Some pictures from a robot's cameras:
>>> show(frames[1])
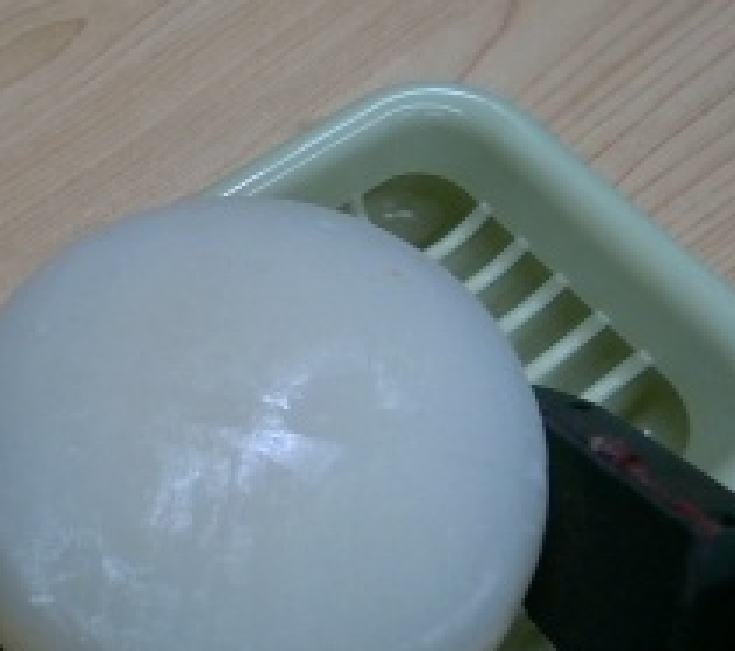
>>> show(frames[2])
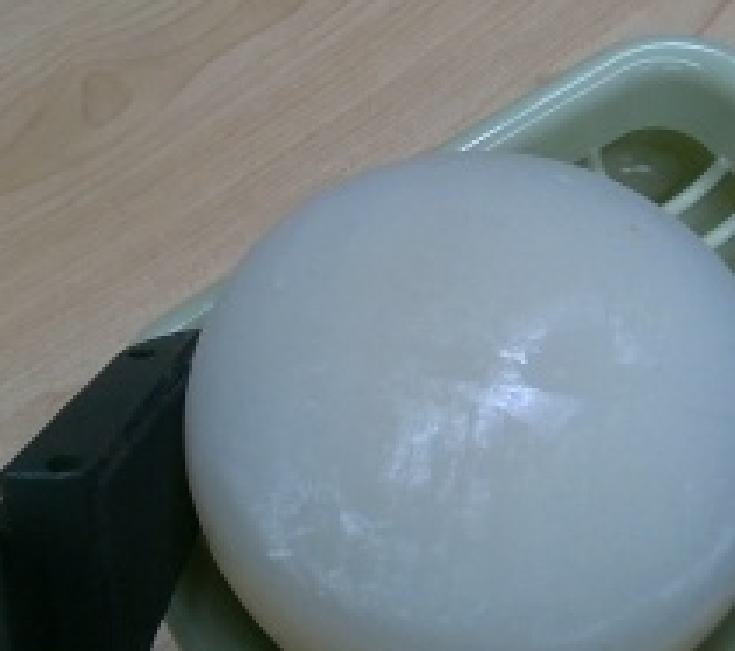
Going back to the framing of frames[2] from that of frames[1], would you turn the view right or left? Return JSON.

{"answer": "left"}

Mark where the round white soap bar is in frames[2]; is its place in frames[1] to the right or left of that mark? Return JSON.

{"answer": "left"}

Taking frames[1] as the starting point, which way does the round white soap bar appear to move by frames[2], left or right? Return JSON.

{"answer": "right"}

